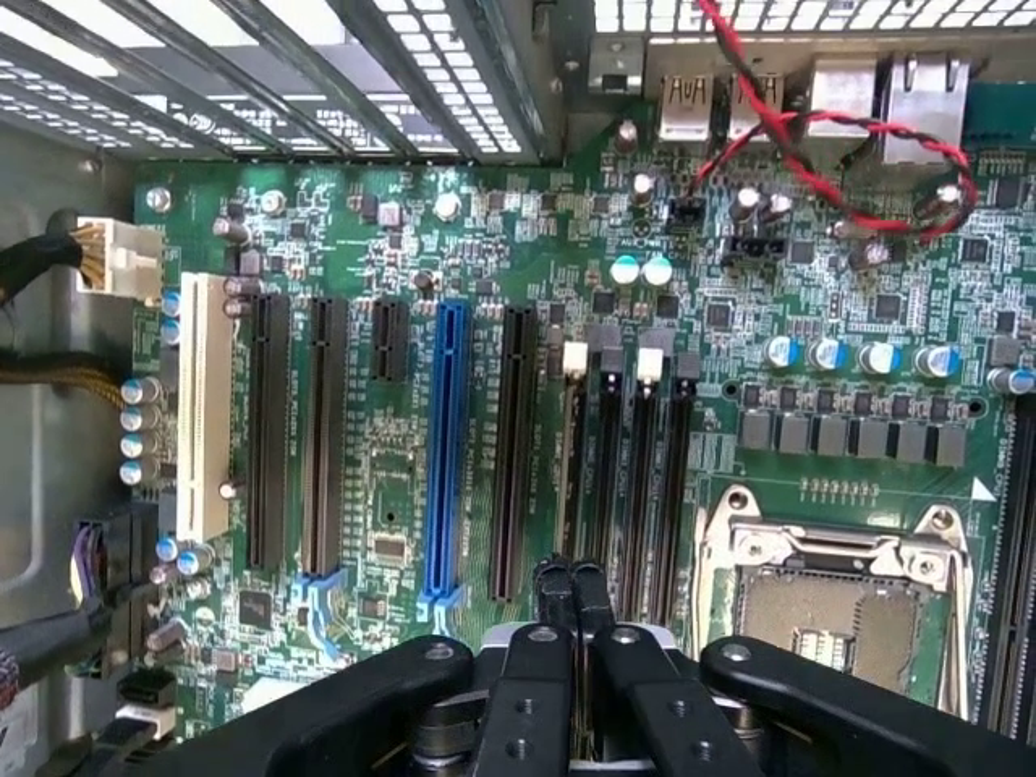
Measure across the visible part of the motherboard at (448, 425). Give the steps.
Physical size ≈ 27.1 cm
Edges: (130, 433), (1012, 412)
Size in pixels = √((1012 - 130)² + (433 - 412)²) = 882 px
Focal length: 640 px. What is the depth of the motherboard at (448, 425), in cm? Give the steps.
Depth = focal length × physical size / size in pixels = 640 × 27.1 / 882 = 19.7 cm
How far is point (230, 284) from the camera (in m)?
0.198
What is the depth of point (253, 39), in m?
0.120
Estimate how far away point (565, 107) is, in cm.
17.9
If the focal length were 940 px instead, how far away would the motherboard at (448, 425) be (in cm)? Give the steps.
Depth = focal length × physical size / size in pixels = 940 × 27.1 / 882 = 28.9 cm
